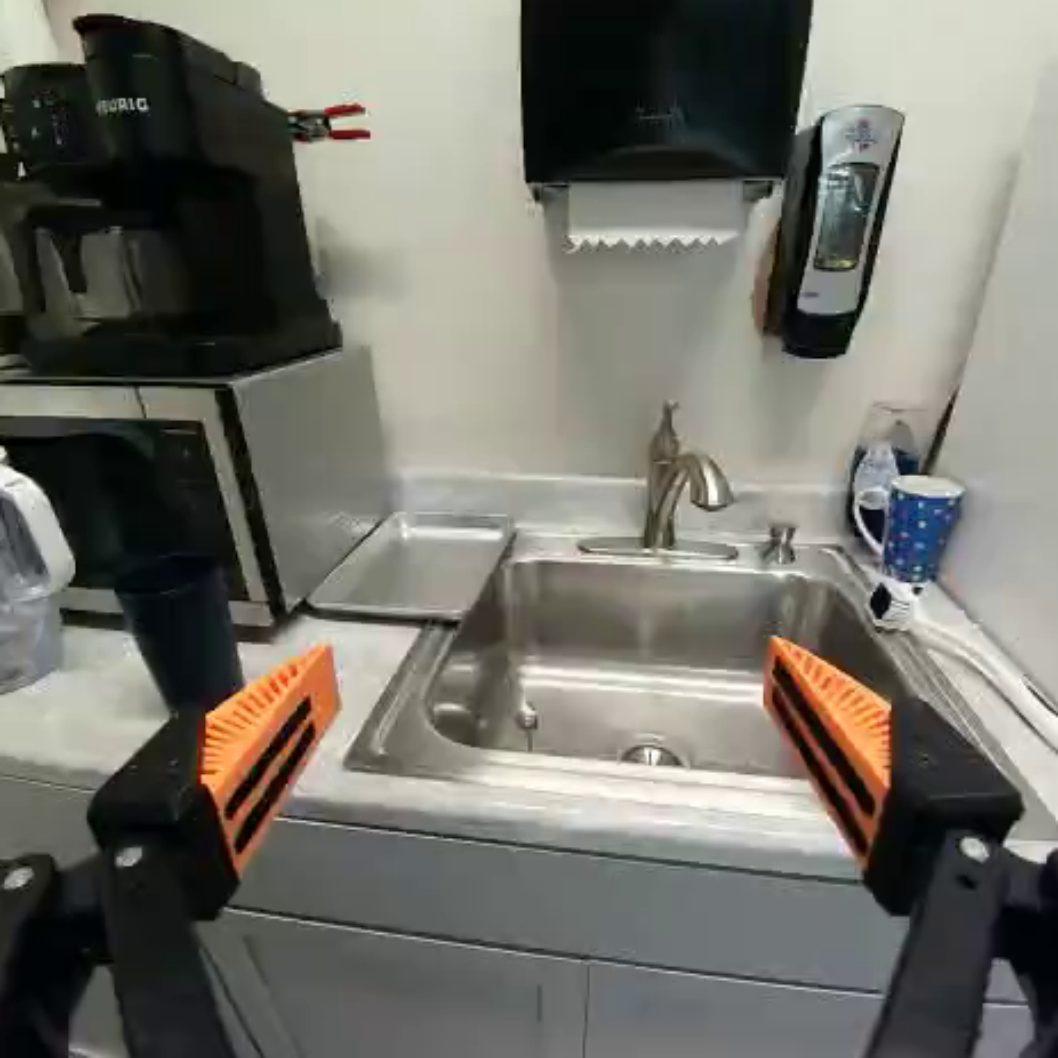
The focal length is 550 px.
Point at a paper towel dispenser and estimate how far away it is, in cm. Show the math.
Position in the image: (659, 65)
Endpoints: (522, 73), (803, 73)
Apparent size = 803 - 522 = 281 px
Actual size: about 29.0 cm
Depth = focal length * actual size / apparent size = 550 * 29.0 / 281 = 56.8 cm
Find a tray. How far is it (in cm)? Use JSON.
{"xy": [426, 565], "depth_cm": 83.7}
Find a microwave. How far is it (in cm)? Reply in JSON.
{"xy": [259, 469], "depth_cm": 60.1}
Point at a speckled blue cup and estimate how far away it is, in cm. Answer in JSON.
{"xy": [924, 510], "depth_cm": 74.6}
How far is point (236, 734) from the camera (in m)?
0.132
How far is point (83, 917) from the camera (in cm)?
10.3
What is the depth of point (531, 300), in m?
0.863
